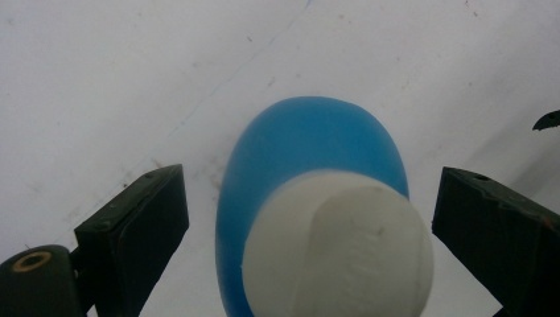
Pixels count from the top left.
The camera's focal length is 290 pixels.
The photo places the surface at (37, 223) at a depth of 23.2 cm.
Measured from the camera, the surface at (73, 61) is 22.7 cm away.
Along the camera's viewing axis, the surface at (419, 148) is 23.8 cm out.
The distance between the lens and the surface at (379, 217) is 3.8 cm.
The distance from the camera to the surface at (423, 60) is 23.4 cm.
The depth of the surface at (28, 161) is 23.0 cm.
The camera sees the surface at (13, 119) at a depth of 22.8 cm.
The real-world distance between the surface at (37, 223) and the surface at (28, 161) is approximately 5.1 cm.
